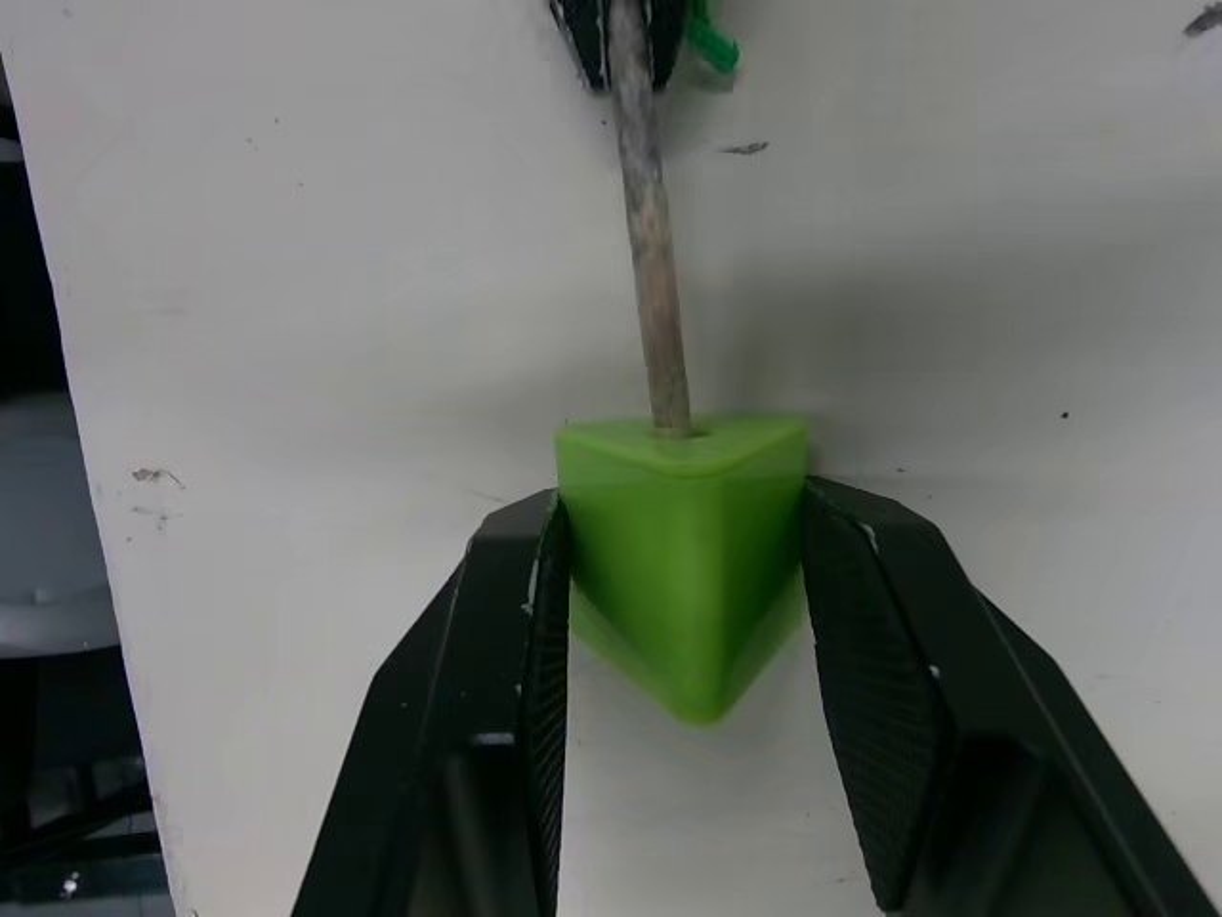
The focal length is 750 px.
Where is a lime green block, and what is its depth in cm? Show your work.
Location: (684, 524)
Opposite edges: (680, 439), (689, 720)
Apparent size = sqrt((689 - 680)^2 + (720 - 439)^2) = 281 px
Actual size: about 3.1 cm
Depth = focal length * actual size / apparent size = 750 * 3.1 / 281 = 8.3 cm
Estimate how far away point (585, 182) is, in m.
0.099
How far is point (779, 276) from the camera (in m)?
0.097
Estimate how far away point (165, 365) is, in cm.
10.7
